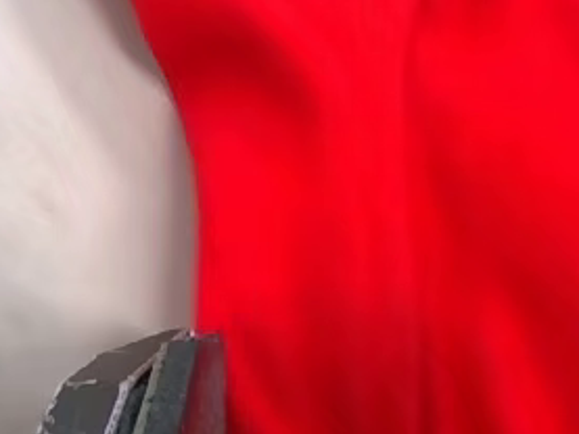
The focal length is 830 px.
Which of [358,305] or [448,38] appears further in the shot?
[448,38]

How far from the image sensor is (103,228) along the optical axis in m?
0.114

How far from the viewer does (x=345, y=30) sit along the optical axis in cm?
12.0

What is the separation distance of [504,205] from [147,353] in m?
0.065

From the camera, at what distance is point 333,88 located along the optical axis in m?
0.114

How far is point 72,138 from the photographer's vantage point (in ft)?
0.379

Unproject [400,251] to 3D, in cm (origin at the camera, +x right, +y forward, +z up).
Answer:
(1.5, 10.8, -0.5)

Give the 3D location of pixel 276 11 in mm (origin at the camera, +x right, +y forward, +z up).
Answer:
(-2, 115, 27)

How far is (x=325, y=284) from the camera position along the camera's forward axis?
4.11 inches

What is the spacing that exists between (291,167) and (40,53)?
0.039 meters

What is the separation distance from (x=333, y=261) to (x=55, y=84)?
0.046 m

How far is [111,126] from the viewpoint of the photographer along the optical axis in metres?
0.119

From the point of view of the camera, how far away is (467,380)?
111 mm

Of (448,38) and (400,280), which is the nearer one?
(400,280)

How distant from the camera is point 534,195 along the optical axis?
0.408ft

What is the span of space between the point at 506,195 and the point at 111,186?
5.7 centimetres

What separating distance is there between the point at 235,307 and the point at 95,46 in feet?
0.152

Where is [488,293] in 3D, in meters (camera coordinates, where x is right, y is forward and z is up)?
(0.028, 0.114, -0.011)

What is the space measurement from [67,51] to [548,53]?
3.13 inches

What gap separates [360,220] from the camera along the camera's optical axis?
0.353 ft
